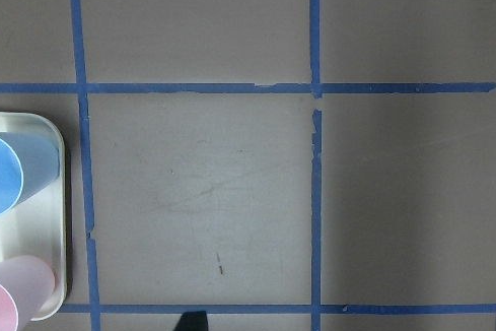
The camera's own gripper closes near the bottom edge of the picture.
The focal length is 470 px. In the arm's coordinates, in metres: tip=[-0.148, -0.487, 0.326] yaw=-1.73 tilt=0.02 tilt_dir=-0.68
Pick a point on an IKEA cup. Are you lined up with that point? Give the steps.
IKEA cup: at (22, 163)
Spot straight below the gripper: (324, 175)
Error right in the picture ≈ -0.264 m
Error up in the picture ≈ 0.028 m
Picture right, in the arm's axes = (cos(yaw), sin(yaw)) = (cos(-1.73), sin(-1.73)) = (-0.159, -0.987)
Picture up, in the arm's axes = (-sin(yaw), cos(yaw)) = (0.987, -0.159)
Move = error right × picture right + error up × picture up = -0.264 × (-0.159, -0.987) + 0.028 × (0.987, -0.159) = (0.070, 0.256) m
New position = tip + move = (-0.148, -0.487) + (0.070, 0.256) = (-0.078, -0.231) m
Length of the move = √(0.070² + 0.256²) = 0.265 m
Lined up (within 0.02 m)? 0.265 ≥ 0.02, so no
